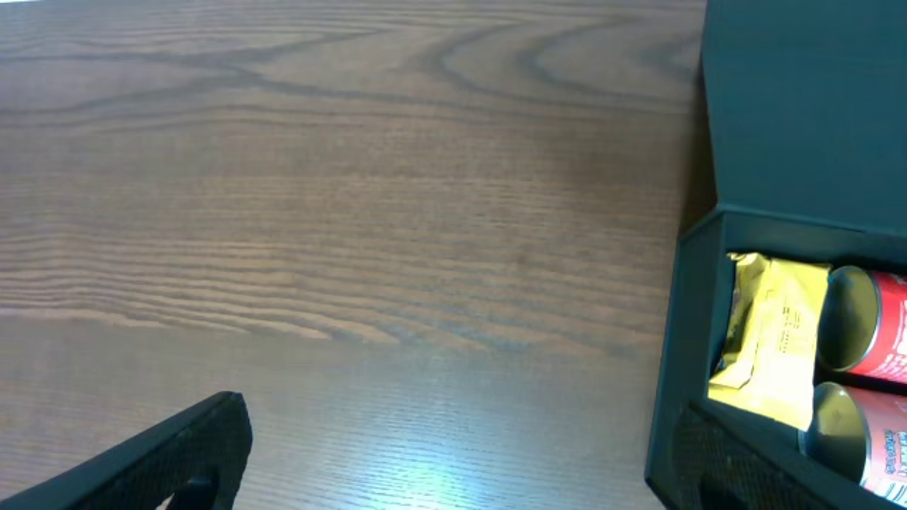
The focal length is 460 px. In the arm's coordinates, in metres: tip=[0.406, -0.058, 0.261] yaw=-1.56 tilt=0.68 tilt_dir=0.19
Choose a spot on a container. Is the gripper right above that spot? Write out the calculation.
Container: pixel (860, 347)
Spot straight below the gripper: (504, 373)
Offset right in the image ≈ 0.214 m
Offset up in the image ≈ 0.019 m
Image right, in the arm's axes = (cos(yaw), sin(yaw)) = (cos(-1.56), sin(-1.56)) = (0.011, -1.000)
Image up, in the arm's axes = (-sin(yaw), cos(yaw)) = (1.000, 0.011)
Move = offset right × image right + offset up × image up = 0.214 × (0.011, -1.000) + 0.019 × (1.000, 0.011) = (0.021, -0.214) m
New position = tip + move = (0.406, -0.058) + (0.021, -0.214) = (0.427, -0.272) m
Length of the move = √(0.021² + (-0.214)²) = 0.215 m
Lined up (within 0.02 m)? 0.215 ≥ 0.02, so no
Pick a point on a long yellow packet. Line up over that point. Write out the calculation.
Long yellow packet: pixel (760, 383)
Spot straight below the gripper: (504, 373)
Offset right in the image ≈ 0.169 m
Offset up in the image ≈ -0.004 m
Image right, in the arm's axes = (cos(yaw), sin(yaw)) = (cos(-1.56), sin(-1.56)) = (0.011, -1.000)
Image up, in the arm's axes = (-sin(yaw), cos(yaw)) = (1.000, 0.011)
Move = offset right × image right + offset up × image up = 0.169 × (0.011, -1.000) + (-0.004) × (1.000, 0.011) = (-0.002, -0.169) m
New position = tip + move = (0.406, -0.058) + (-0.002, -0.169) = (0.404, -0.227) m
Length of the move = √((-0.002)² + (-0.169)²) = 0.169 m
Already lined up (within 0.02 m)? 0.169 ≥ 0.02, so no
